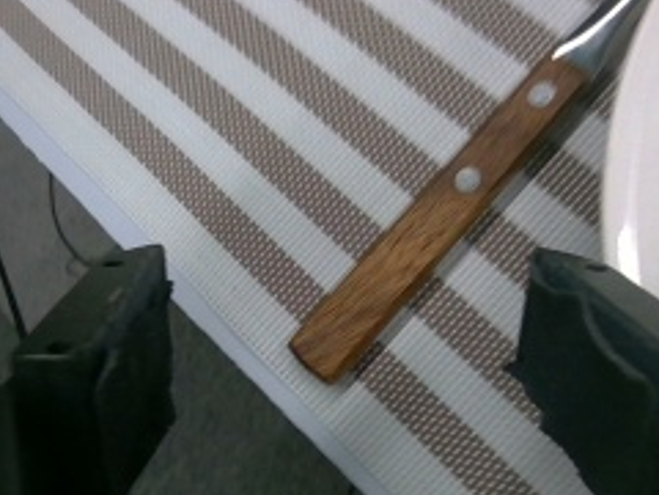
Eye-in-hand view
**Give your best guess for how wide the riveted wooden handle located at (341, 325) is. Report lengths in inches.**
0.6 in

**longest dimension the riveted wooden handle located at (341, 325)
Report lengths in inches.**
4.0 in

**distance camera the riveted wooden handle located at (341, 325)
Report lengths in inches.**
6.1 in

